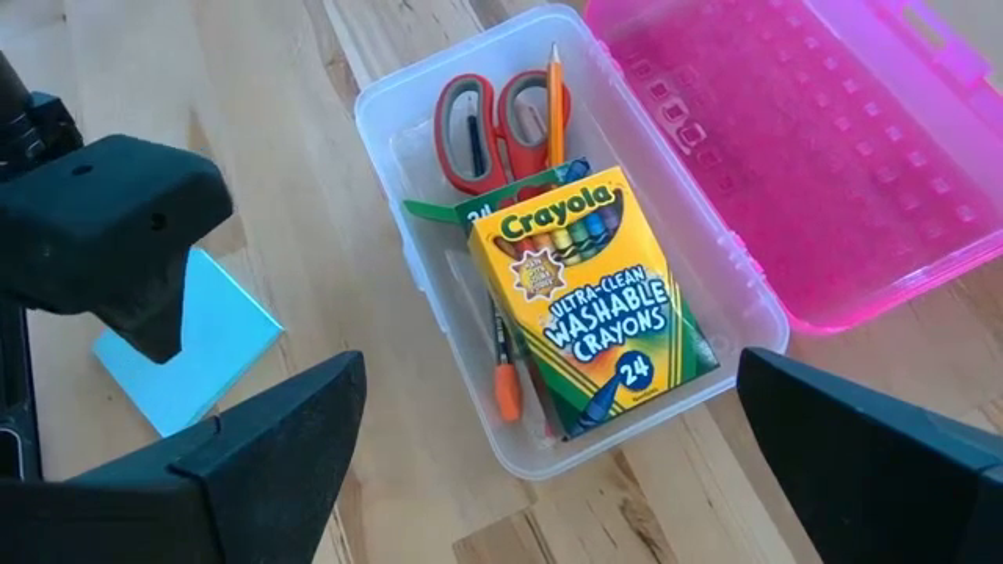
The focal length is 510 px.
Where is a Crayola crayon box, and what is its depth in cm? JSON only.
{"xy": [569, 257], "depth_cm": 20.8}
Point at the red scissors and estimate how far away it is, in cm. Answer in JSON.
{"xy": [527, 151], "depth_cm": 25.9}
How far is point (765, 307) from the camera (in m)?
0.214
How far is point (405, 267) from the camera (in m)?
0.279
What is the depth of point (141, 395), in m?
0.266
